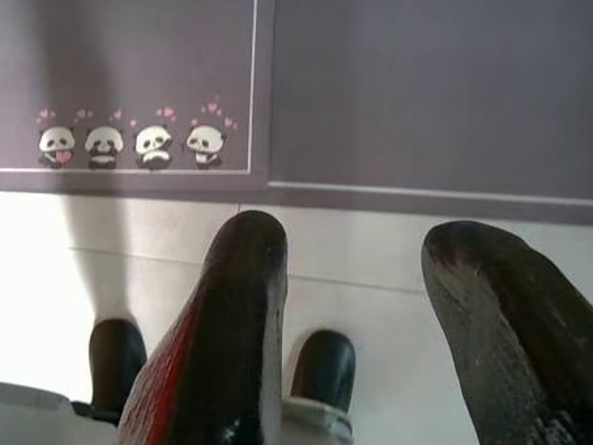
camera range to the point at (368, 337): 62.6 cm.
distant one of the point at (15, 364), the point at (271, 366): The point at (15, 364).
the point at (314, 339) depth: 62.5 cm.
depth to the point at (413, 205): 62.8 cm.
